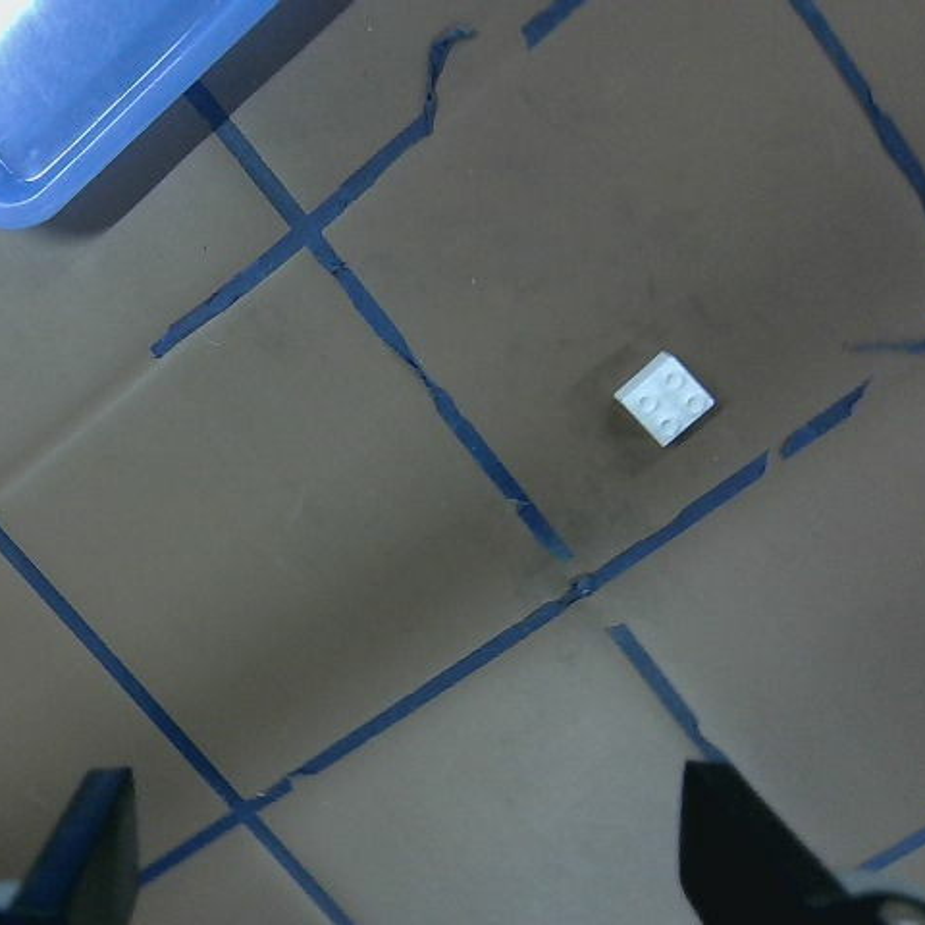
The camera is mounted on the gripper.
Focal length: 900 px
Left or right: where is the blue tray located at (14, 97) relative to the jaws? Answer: left
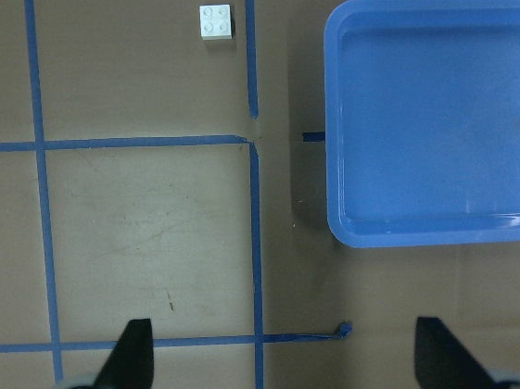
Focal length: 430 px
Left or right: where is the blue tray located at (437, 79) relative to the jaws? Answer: right
